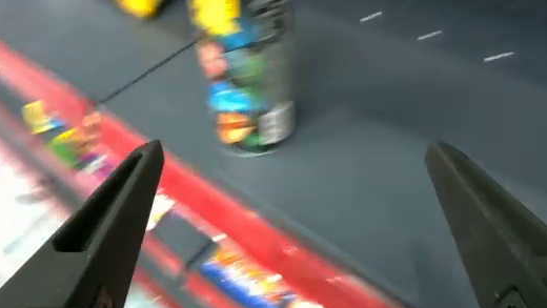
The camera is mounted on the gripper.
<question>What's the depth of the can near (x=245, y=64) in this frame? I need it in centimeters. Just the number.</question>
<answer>22.1</answer>
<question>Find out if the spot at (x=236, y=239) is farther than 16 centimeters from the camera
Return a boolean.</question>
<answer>True</answer>
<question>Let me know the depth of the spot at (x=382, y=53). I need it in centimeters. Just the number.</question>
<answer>40.2</answer>
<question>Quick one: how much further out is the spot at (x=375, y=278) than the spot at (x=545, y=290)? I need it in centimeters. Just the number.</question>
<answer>16.0</answer>
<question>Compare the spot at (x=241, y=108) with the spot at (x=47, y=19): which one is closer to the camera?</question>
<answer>spot at (x=241, y=108)</answer>
